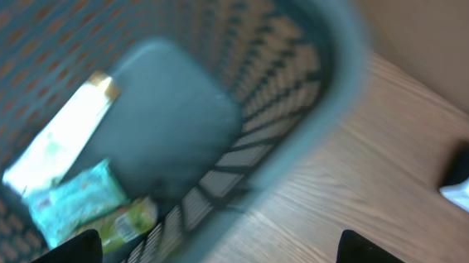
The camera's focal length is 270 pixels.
> Sweeping left in the camera image, does the gripper travel away from or toward the teal packet at (x=66, y=206)?
toward
> If the teal packet at (x=66, y=206) were pushed directly away from the centre of the photo, which way would it move in the image, right or left?
left
